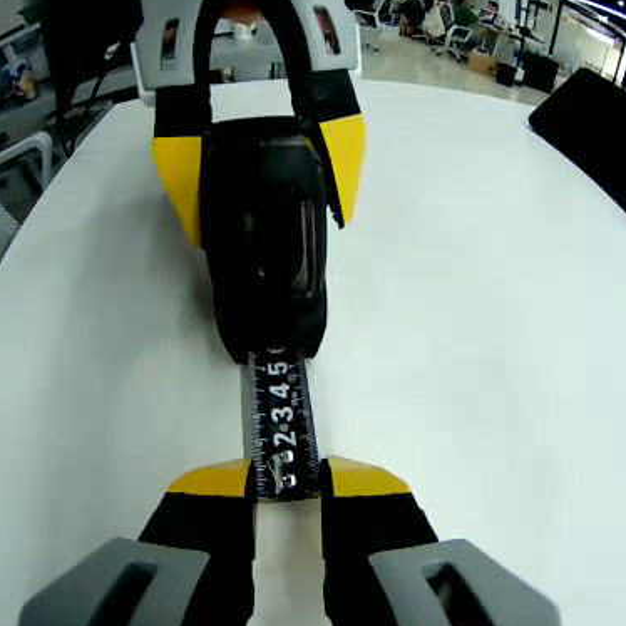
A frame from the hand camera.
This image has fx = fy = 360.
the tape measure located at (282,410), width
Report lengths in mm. 23 mm
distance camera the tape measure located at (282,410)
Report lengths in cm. 12.9 cm
